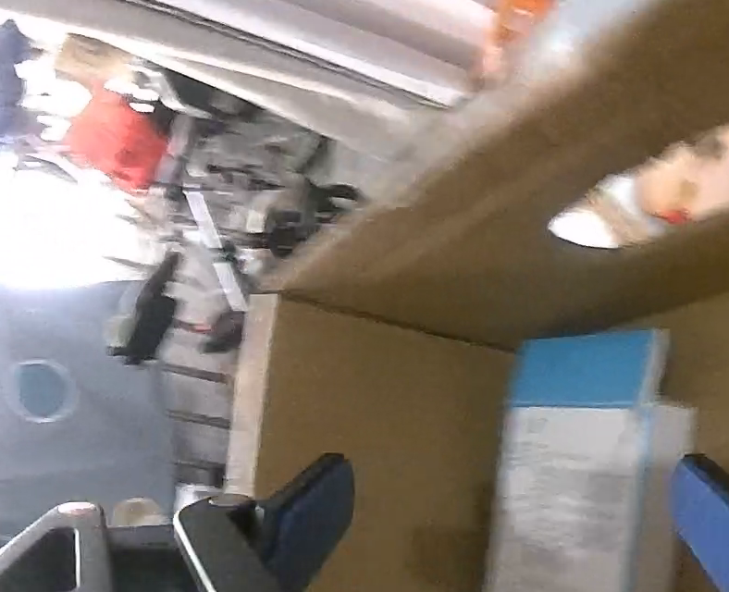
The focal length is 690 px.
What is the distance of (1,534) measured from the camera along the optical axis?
212.9 cm

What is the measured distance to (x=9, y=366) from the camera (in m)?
2.34

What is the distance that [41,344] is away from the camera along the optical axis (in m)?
2.41

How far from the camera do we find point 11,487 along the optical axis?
7.313 ft

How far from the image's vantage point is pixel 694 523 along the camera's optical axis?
0.11m

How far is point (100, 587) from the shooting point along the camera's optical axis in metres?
0.07

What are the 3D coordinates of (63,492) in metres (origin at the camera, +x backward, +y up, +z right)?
(-2.304, -0.688, -1.133)

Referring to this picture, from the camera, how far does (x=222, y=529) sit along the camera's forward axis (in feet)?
0.30

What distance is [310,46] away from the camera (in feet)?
4.08

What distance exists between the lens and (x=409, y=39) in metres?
1.27
